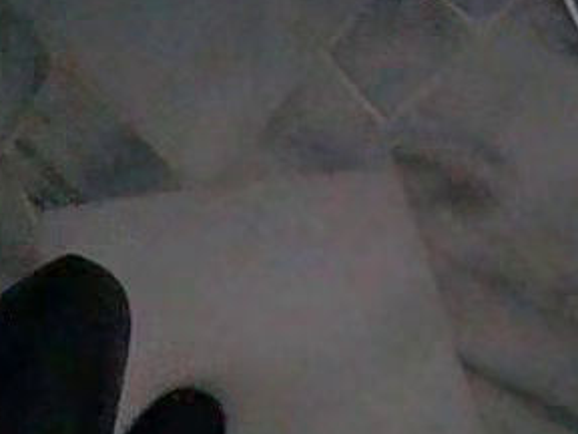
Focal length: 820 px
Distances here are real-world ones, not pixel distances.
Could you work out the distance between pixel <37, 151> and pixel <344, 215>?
251mm
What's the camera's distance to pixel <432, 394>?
674mm
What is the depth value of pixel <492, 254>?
679mm
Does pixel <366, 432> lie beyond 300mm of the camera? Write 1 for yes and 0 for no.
1
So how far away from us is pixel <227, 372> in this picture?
663mm
